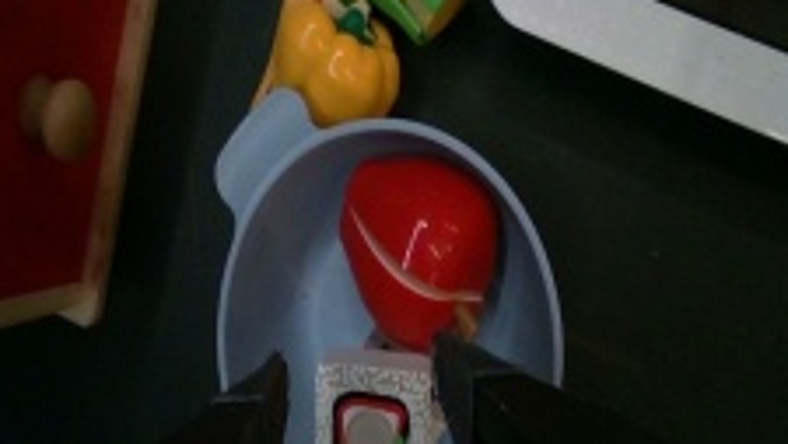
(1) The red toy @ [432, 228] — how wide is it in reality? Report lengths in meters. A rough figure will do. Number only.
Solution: 0.05
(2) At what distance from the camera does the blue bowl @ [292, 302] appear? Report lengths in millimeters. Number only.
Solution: 240
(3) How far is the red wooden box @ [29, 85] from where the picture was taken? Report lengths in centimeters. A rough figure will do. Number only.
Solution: 22
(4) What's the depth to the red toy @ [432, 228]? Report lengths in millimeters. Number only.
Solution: 190
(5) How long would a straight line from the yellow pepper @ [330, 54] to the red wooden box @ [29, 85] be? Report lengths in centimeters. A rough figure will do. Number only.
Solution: 12
